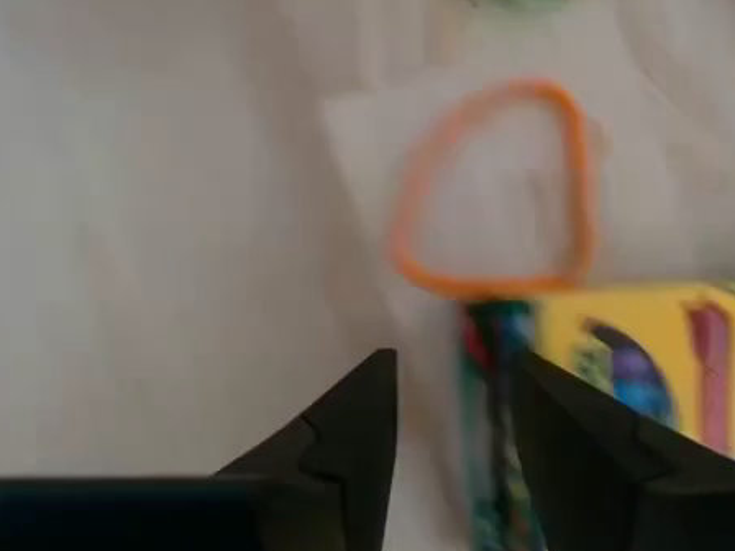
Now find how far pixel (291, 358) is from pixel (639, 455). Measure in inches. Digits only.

3.4

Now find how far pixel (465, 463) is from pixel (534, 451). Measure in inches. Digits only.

2.1

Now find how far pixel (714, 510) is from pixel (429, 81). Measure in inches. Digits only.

4.7

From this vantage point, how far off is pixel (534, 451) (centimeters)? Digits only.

8.7

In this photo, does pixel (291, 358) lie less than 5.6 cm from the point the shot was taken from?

no

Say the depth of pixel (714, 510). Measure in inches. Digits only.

1.7

